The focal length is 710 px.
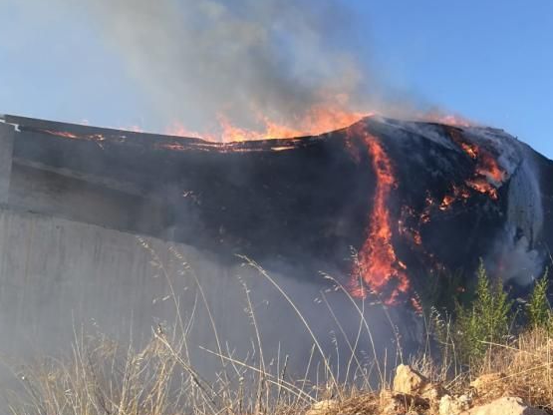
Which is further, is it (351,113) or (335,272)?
(351,113)

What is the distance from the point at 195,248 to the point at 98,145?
1.72 m

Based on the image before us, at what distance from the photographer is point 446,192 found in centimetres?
1025

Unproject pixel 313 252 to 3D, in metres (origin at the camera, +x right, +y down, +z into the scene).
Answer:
(0.51, 0.62, 9.66)

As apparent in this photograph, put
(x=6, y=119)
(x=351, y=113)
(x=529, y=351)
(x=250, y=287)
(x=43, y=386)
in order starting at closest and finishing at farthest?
(x=529, y=351), (x=43, y=386), (x=6, y=119), (x=250, y=287), (x=351, y=113)

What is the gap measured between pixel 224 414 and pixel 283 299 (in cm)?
533

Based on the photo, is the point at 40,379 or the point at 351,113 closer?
the point at 40,379

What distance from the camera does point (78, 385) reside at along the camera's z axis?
495cm

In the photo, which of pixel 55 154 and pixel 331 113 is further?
pixel 331 113

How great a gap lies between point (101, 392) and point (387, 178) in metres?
6.21

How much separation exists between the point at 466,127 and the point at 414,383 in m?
7.87

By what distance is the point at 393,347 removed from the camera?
31.4ft

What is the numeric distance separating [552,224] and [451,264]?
2483mm

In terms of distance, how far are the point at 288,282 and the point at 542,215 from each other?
14.8ft

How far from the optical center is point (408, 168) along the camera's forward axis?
33.5ft

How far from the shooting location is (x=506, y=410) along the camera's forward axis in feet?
10.7

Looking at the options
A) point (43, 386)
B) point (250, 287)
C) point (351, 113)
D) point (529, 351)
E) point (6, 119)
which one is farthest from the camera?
point (351, 113)

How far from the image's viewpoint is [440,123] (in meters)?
11.1

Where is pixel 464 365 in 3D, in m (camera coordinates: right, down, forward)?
(1.77, 1.49, 6.57)

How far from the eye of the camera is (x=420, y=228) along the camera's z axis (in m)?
9.94

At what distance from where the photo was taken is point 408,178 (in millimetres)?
10144

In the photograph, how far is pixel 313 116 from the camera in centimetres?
1220

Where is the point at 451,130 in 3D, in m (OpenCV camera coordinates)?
(2.74, -1.21, 10.84)
